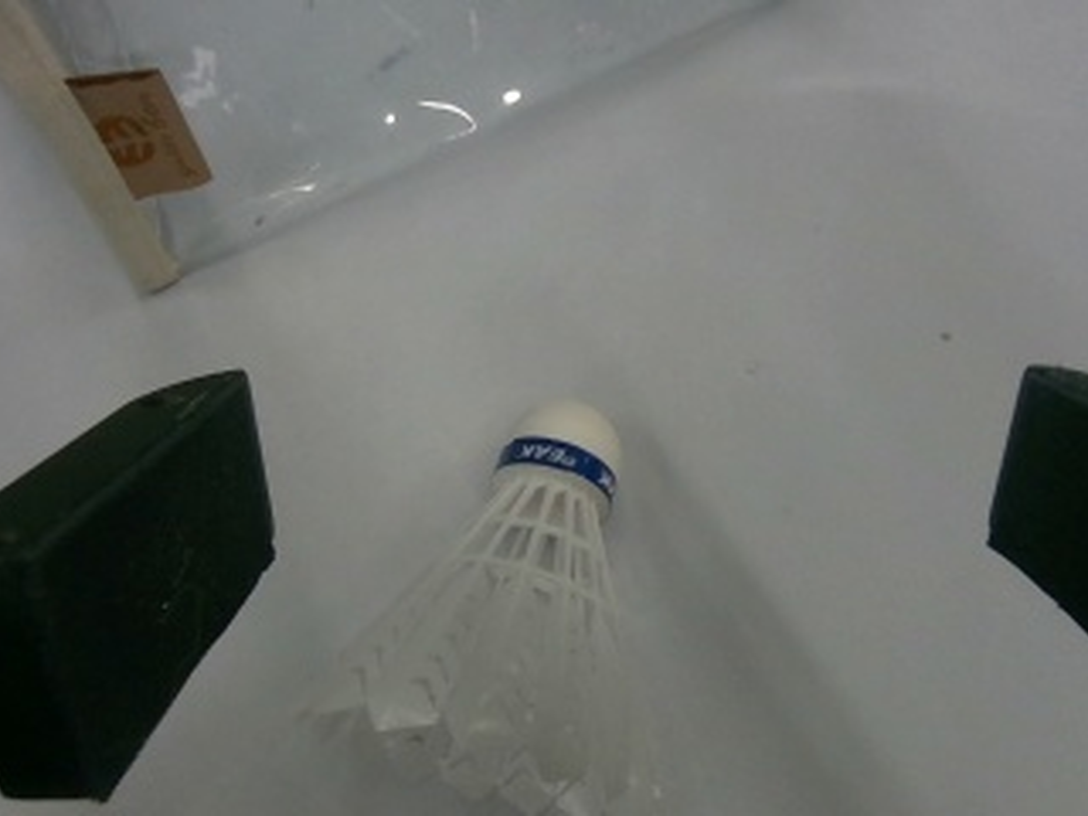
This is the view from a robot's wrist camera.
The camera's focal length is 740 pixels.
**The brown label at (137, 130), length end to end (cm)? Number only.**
2.9

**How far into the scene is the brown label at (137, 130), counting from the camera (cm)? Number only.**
15.7

